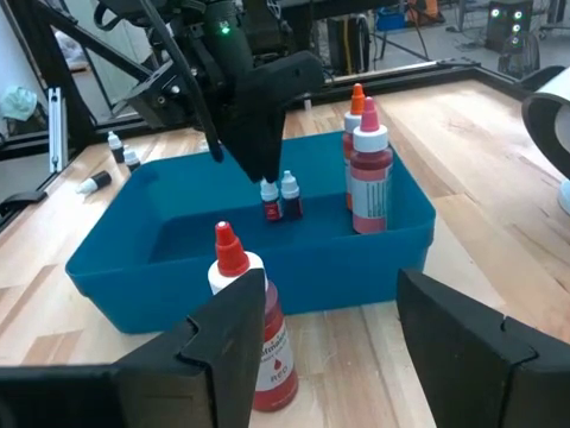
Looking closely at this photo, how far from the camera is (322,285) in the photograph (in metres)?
0.26

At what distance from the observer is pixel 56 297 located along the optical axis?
352 mm

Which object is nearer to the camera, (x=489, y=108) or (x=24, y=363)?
(x=24, y=363)

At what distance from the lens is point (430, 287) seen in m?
0.09

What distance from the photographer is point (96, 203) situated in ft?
1.66

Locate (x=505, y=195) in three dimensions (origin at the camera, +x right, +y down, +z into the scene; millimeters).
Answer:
(215, -18, 372)

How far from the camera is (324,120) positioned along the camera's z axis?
2.129 feet

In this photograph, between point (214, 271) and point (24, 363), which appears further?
point (24, 363)

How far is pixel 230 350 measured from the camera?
0.07 metres

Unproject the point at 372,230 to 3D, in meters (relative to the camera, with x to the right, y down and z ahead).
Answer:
(0.077, 0.014, 0.342)

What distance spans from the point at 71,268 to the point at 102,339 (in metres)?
0.07

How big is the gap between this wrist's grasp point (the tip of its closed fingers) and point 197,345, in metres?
0.05

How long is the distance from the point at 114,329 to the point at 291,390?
158 millimetres

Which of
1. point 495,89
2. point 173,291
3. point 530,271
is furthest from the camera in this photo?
point 495,89

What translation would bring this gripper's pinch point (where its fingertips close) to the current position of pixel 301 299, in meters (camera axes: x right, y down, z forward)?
(-0.001, 0.041, 0.163)

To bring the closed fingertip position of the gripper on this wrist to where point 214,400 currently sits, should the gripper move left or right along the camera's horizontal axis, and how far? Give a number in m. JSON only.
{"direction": "left", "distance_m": 0.024}

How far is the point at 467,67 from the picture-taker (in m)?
0.71

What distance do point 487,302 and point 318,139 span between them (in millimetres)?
212

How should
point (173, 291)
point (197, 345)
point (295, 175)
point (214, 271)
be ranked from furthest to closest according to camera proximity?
1. point (295, 175)
2. point (173, 291)
3. point (214, 271)
4. point (197, 345)

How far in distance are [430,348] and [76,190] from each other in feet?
1.83

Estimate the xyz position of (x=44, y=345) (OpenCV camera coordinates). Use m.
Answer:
(-0.188, 0.103, 0.303)

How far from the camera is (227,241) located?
0.17m

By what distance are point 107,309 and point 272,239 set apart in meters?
0.16

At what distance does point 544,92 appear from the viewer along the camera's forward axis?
276 mm

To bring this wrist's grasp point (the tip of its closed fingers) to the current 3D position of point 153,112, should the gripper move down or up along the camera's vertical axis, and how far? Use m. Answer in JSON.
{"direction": "up", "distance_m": 0.093}

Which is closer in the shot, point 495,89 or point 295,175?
point 295,175

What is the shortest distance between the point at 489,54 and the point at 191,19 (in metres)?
3.58
